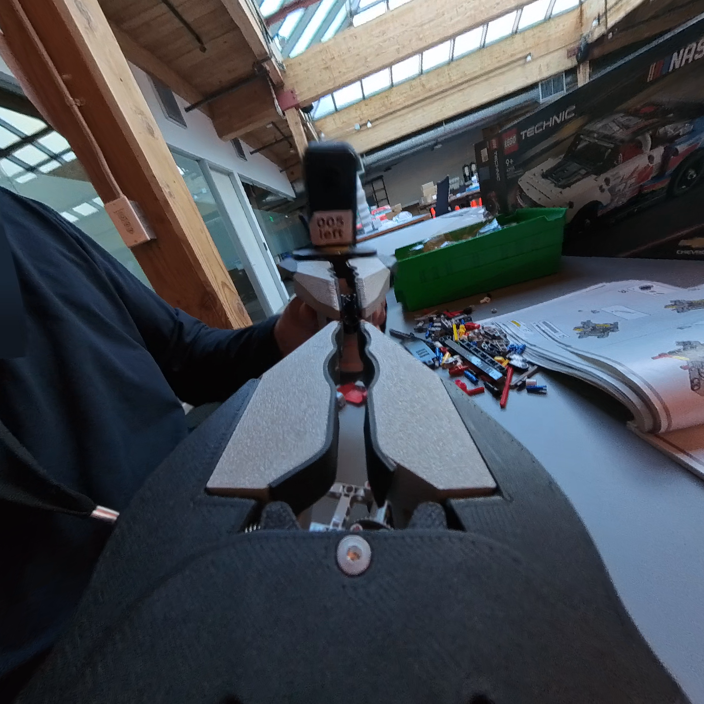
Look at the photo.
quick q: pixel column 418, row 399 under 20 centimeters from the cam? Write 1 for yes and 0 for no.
1
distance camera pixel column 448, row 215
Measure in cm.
~167 centimeters
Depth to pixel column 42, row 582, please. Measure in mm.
~183 millimeters
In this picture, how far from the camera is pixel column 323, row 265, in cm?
~21 centimeters
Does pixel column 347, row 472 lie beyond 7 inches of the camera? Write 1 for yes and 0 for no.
1
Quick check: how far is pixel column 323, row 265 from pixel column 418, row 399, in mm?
~148 millimeters
